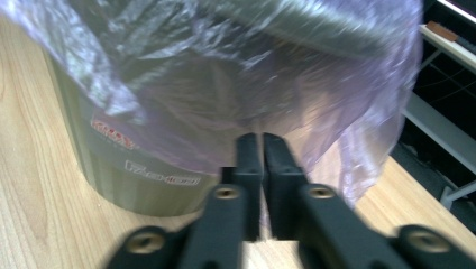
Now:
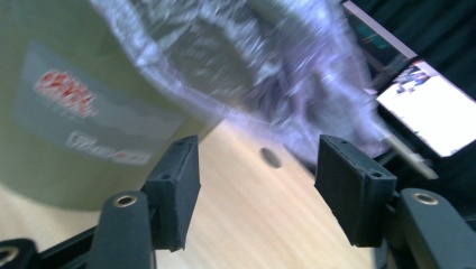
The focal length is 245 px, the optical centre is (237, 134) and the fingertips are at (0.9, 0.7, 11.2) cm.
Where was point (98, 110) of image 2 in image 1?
[139, 145]
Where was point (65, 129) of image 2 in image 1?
[120, 157]
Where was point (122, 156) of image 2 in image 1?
[173, 180]
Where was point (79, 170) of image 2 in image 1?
[140, 188]
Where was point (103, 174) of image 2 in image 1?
[162, 191]
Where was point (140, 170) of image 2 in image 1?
[195, 189]
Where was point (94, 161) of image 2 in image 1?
[151, 182]
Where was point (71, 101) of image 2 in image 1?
[117, 136]
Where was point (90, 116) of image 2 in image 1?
[135, 148]
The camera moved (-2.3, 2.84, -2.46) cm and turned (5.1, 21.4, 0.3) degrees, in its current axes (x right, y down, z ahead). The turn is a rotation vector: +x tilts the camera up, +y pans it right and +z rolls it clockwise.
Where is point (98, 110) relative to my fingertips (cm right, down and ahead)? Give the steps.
In image 1: (139, 145)
Lens distortion: small
With the camera's turn undone = (139, 145) rotated by (-5.1, -21.4, -0.3) degrees = (5, 174)
Disparity in x = 5 - 98 = -93 px
Pixels from centre = 5 - 237 = -232 px
Depth = (focal length * move right - pixels from centre * move ahead) / disparity = (245 * (-2.3) - (-232) * (-2.46)) / (-93) = (-563.5 - 570.72) / (-93) = -1134.22 / (-93) = 12.2 cm
Right of the camera = (x - centre x) * depth / focal length = (98 - 237) * 12.2 / 245 = -6.9 cm
Down from the camera = (y - centre y) * depth / focal length = (110 - 134) * 12.2 / 245 = -1.2 cm
From the fingertips = (right, down, depth) - fingertips = (-6.9, -1.2, 12.2) - (0.9, 0.7, 11.2) = (-7.8, -1.9, 1.0) cm
Is that point where the fingertips would close? no
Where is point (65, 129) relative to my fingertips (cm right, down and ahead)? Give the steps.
In image 1: (120, 157)
Lens distortion: small
With the camera's turn undone = (120, 157) rotated by (-5.1, -21.4, -0.3) degrees = (-28, 192)
Disparity in x = -28 - 65 = -93 px
Pixels from centre = -28 - 237 = -265 px
Depth = (focal length * move right - pixels from centre * move ahead) / disparity = (245 * (-2.3) - (-265) * (-2.46)) / (-93) = (-563.5 - 651.9) / (-93) = -1215.4 / (-93) = 13.1 cm
Right of the camera = (x - centre x) * depth / focal length = (65 - 237) * 13.1 / 245 = -9.2 cm
Down from the camera = (y - centre y) * depth / focal length = (129 - 134) * 13.1 / 245 = -0.3 cm
From the fingertips = (right, down, depth) - fingertips = (-9.2, -0.3, 13.1) - (0.9, 0.7, 11.2) = (-10.1, -1.0, 1.9) cm
Is that point where the fingertips would close? no
